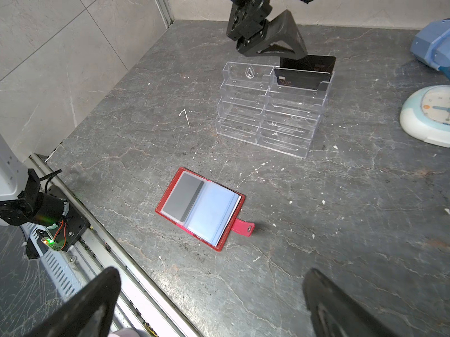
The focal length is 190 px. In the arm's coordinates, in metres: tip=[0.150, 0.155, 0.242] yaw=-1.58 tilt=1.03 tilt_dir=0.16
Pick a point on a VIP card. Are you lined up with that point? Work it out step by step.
VIP card: at (301, 79)
Going straight down, the gripper lands at: (252, 283)
Gap right in the image: about 0.125 m
Gap up in the image: about 0.287 m
Image right, in the arm's axes = (cos(yaw), sin(yaw)) = (cos(-1.58), sin(-1.58)) = (-0.009, -1.000)
Image up, in the arm's axes = (-sin(yaw), cos(yaw)) = (1.000, -0.009)
Move = gap right * image right + gap up * image up = 0.125 * (-0.009, -1.000) + 0.287 * (1.000, -0.009) = (0.286, -0.128) m
New position = tip + move = (0.150, 0.155) + (0.286, -0.128) = (0.436, 0.027) m
Distance to move = sqrt(0.286^2 + (-0.128)^2) = 0.313 m
Lined up (within 0.02 m)? 0.313 >= 0.02, so no
